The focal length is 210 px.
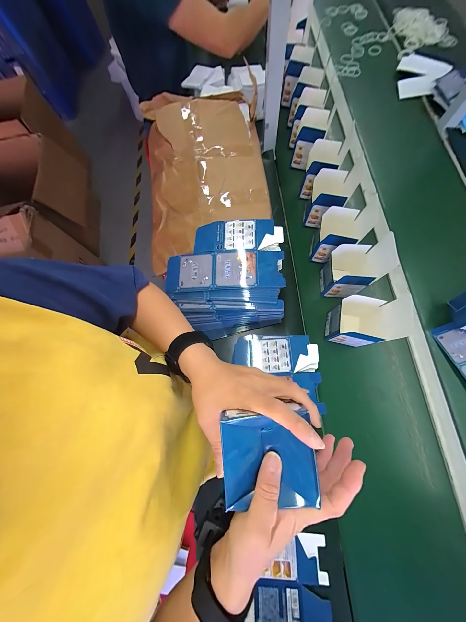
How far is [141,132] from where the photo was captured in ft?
4.913

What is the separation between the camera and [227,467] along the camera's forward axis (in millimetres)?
195

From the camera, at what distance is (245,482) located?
198 millimetres

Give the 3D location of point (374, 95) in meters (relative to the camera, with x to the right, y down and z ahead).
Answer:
(0.515, -0.785, 0.769)

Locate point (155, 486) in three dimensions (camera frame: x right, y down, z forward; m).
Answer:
(-0.071, 0.161, 0.193)

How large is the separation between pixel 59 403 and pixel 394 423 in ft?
2.022

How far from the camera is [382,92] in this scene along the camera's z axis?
76.0cm

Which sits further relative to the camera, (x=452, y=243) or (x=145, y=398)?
(x=452, y=243)

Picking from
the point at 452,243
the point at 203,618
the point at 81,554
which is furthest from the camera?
the point at 452,243

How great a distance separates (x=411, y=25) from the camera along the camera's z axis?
2.439ft

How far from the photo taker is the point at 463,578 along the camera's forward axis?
395mm

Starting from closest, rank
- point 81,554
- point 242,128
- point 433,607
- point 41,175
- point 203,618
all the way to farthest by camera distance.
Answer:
point 81,554, point 203,618, point 433,607, point 242,128, point 41,175

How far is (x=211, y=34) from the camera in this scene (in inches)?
24.28

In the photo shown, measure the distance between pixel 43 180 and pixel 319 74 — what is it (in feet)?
5.020

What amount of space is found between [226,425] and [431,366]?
1.877 feet

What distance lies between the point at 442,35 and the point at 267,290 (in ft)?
3.862

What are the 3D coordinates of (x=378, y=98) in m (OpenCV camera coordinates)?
(0.526, -0.770, 0.764)

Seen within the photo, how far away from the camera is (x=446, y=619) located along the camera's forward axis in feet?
1.296

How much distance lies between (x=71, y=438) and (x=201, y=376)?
11.5 cm

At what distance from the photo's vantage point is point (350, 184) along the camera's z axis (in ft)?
1.835

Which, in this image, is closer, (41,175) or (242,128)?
(242,128)

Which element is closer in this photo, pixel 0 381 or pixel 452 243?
pixel 0 381

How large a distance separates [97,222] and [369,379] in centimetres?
177.4
